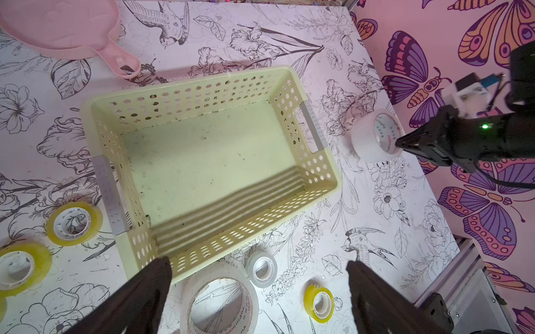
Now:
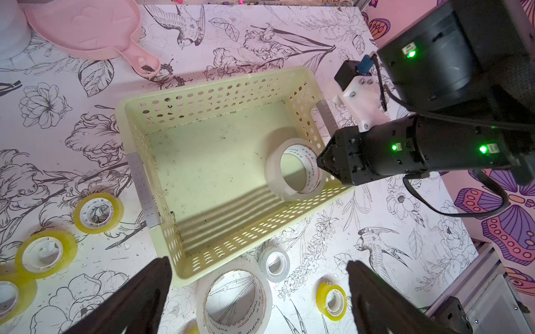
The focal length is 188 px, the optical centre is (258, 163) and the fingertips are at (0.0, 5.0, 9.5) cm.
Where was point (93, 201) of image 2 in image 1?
[69, 210]
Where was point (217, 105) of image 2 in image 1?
[197, 105]
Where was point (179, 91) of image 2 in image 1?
[153, 90]
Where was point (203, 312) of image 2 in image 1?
[187, 323]
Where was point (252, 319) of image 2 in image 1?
[238, 326]
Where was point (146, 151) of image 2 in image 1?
[118, 153]
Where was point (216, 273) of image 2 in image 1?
[200, 281]
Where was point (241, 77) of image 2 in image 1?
[221, 76]
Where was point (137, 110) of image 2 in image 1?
[107, 109]
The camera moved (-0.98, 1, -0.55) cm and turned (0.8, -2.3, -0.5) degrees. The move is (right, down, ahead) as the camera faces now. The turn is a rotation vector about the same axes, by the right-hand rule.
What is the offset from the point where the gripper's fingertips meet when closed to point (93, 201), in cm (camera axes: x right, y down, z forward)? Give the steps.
Same point in image 1: (69, 210)
Lens distortion: small, but non-square pixels can throw off triangulation
Depth ≈ 24.2 cm
Right of the camera ≈ -21.2 cm
Down from the camera ≈ 4.5 cm
Offset = (right, down, depth) - fingertips = (-21.2, 4.5, 24.2) - (0.0, 5.0, 9.5) = (-21.2, -0.5, 14.7) cm
Between the fingers? no
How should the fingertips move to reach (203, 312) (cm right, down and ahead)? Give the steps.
Same point in image 1: (187, 323)
Lens distortion: small
Corrected for the turn = (187, 323) rotated by (-0.8, 2.3, 0.5) degrees = (193, 325)
Disparity in y = 325 - 312 = 13 px
Pixels from centre = 325 - 163 = 162 px
Depth = (focal length × move down - pixels from centre × move ahead) / disparity = (188 × 1 - 162 × (-0.55)) / 13 = (188 - (-89.1)) / 13 = 277.1 / 13 = 21.3 cm
Right of the camera ≈ -6.2 cm
Down from the camera ≈ 15.9 cm
Offset = (right, down, depth) - fingertips = (-6.2, 15.9, 21.3) - (0.0, 5.0, 9.5) = (-6.2, 10.9, 11.8) cm
Between the fingers? no
